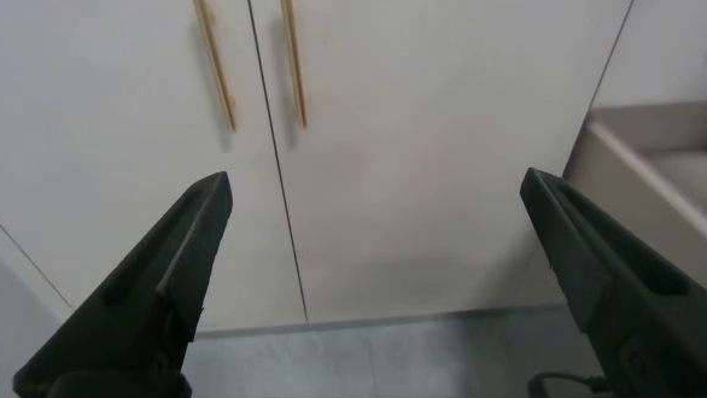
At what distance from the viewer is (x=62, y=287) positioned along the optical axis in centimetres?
62.2

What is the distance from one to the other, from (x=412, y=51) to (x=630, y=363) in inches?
15.66

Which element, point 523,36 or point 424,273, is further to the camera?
point 424,273

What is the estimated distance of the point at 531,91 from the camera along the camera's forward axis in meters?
0.478

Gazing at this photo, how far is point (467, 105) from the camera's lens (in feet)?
1.580

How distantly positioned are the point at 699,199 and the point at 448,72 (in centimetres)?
48.4

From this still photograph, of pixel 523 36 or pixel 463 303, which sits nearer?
pixel 523 36

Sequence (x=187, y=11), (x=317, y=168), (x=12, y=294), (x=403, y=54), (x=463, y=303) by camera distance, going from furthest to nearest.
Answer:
1. (x=463, y=303)
2. (x=12, y=294)
3. (x=317, y=168)
4. (x=403, y=54)
5. (x=187, y=11)

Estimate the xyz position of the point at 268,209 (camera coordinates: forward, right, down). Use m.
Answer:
(0.557, -0.121, 0.015)

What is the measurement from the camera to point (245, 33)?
0.396 meters

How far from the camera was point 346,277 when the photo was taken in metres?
0.681

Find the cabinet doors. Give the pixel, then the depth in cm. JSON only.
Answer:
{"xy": [424, 136], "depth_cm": 50.4}

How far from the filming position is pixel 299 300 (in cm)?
71.3

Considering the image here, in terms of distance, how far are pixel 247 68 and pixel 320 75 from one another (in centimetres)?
7.7

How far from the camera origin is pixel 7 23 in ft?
1.205

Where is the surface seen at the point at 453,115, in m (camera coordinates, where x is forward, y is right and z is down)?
(0.488, 0.121, -0.103)

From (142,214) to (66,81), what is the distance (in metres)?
0.194

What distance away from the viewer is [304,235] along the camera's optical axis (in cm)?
60.1
